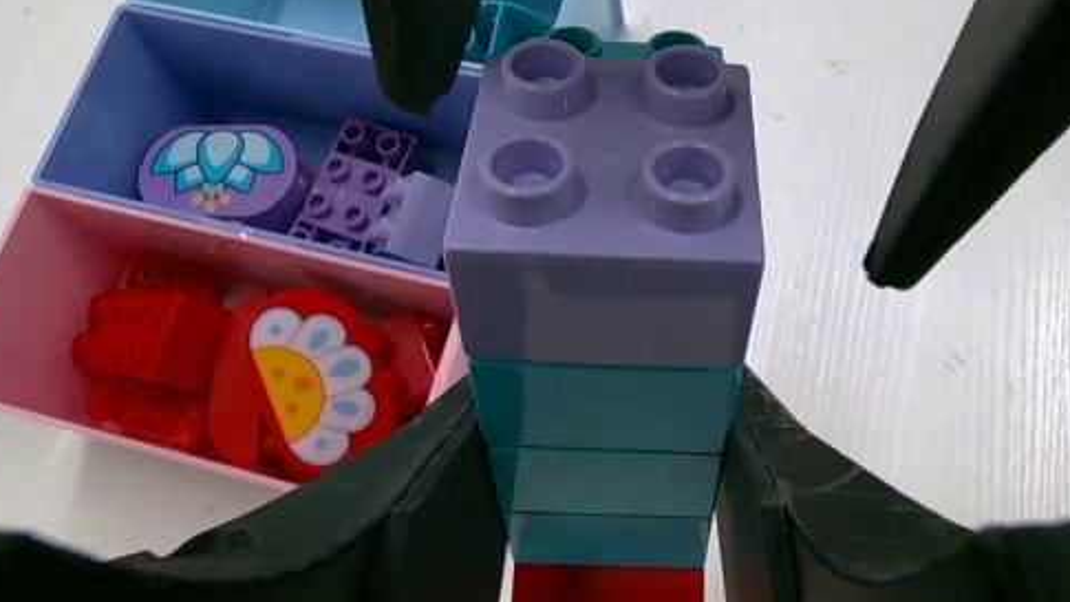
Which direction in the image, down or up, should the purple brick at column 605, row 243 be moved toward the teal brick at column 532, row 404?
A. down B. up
A
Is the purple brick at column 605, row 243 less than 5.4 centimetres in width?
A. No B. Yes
B
